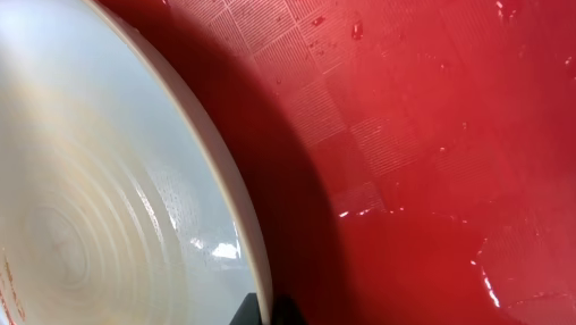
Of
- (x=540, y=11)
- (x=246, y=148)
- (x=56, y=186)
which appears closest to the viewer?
(x=540, y=11)

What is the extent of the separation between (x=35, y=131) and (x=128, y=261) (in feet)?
0.17

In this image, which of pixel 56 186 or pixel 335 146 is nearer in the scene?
pixel 335 146

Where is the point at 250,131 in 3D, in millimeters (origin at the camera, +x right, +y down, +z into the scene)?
(-9, -8, 91)

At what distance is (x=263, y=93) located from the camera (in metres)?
0.09

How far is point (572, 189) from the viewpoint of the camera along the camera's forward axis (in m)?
0.07

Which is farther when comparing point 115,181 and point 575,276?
point 115,181

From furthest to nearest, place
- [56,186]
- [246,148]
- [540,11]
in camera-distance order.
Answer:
[56,186]
[246,148]
[540,11]

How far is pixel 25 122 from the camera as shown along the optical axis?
0.12 metres

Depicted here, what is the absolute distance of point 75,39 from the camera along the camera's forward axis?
99mm

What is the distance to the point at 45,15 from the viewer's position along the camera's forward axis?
0.10m

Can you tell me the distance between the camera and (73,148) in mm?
111

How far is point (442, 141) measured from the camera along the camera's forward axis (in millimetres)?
75

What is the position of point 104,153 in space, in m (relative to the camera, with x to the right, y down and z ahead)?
(-0.055, -0.003, 0.107)

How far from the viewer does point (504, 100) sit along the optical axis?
0.07m

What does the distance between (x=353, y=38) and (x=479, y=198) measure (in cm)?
4.1

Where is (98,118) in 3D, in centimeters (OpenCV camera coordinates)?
(-5.5, -1.3, 10.5)

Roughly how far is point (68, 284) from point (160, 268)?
48mm

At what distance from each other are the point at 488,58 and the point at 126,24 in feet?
0.28

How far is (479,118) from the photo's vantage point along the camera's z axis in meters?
0.07

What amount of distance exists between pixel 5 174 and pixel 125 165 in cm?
6.1

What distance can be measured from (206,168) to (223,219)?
0.01 metres

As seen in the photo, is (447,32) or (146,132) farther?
(146,132)
